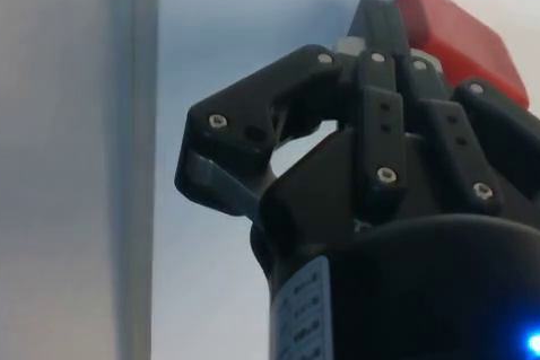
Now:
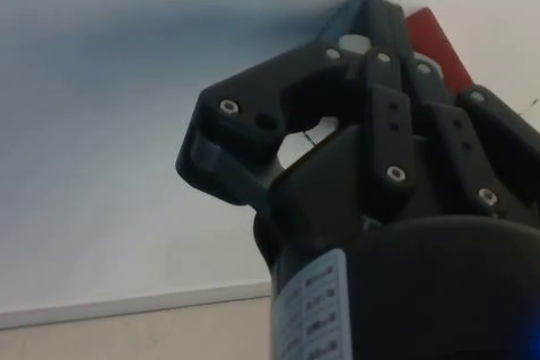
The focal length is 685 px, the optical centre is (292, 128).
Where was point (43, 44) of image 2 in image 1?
hidden
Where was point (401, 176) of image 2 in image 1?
moved
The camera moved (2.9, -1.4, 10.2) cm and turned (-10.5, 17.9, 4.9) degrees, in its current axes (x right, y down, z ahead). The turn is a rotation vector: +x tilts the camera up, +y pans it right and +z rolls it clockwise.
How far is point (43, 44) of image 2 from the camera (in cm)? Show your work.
Match in image 1: hidden, so can't triangulate
Depth by eye ≈ 24.0 cm
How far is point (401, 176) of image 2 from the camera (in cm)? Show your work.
Match in image 1: it moved, so can't triangulate
Depth by eye ≈ 14.0 cm
